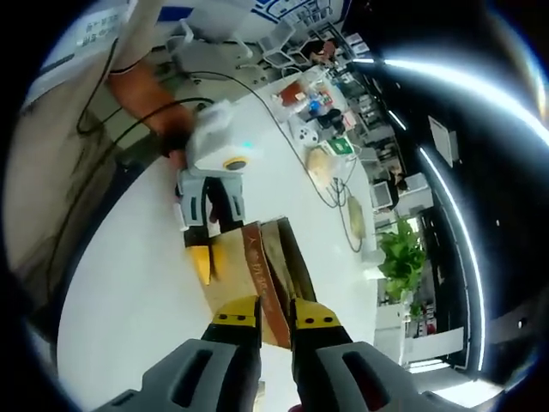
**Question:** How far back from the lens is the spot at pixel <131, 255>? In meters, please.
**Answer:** Roughly 0.163 meters.

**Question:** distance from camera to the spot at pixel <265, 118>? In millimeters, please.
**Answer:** The spot at pixel <265, 118> sits about 491 millimeters away.

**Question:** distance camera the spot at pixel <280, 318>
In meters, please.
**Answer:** That's 0.137 meters.

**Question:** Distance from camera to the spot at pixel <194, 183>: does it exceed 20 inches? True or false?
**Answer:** false

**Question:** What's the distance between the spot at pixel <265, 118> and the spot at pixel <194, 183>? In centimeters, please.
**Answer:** Looks like 38.9 centimeters.

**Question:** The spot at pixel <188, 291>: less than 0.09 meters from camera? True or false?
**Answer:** false

